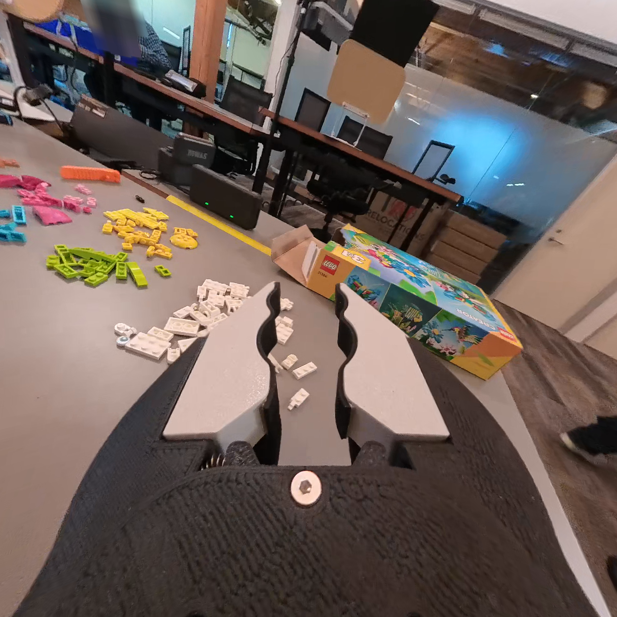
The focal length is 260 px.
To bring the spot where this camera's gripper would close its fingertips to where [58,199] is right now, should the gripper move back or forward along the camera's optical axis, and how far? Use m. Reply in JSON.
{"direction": "forward", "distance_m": 0.151}

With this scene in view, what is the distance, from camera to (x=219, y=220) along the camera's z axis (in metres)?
0.429

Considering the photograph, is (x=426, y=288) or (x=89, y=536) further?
(x=426, y=288)

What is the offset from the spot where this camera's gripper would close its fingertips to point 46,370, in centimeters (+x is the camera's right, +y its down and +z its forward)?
(-15.5, 5.0, 0.0)

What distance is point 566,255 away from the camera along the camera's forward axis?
9.987 feet

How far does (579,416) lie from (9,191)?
2.804 metres

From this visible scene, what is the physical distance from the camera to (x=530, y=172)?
2.879 metres

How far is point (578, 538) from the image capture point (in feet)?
3.309

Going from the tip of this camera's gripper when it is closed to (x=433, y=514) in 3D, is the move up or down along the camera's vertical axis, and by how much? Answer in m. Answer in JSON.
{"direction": "down", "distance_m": 0.051}

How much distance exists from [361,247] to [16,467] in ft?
1.199

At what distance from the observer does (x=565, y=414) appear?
1724 mm

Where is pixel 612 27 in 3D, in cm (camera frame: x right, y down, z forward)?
(264.4, -244.5, 225.5)

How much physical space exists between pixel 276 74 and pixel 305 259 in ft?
13.325

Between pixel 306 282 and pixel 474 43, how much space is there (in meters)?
4.052

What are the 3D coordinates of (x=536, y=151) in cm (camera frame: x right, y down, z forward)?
(246.4, -169.3, 279.7)

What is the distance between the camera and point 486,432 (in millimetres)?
64

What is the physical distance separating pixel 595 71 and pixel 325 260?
4079 mm

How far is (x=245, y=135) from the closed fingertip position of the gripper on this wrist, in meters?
1.891

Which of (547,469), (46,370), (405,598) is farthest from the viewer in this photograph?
(547,469)

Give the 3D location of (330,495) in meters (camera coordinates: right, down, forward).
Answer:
(0.004, 0.035, 0.049)

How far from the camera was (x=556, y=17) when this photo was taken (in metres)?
2.340

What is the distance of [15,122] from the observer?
0.446 metres

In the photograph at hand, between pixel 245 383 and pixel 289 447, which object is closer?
pixel 245 383

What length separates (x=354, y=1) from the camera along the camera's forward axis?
290.8 centimetres

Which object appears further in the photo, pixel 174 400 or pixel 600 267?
pixel 600 267

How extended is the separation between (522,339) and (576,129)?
220.7cm

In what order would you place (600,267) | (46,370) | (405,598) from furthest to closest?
(600,267), (46,370), (405,598)
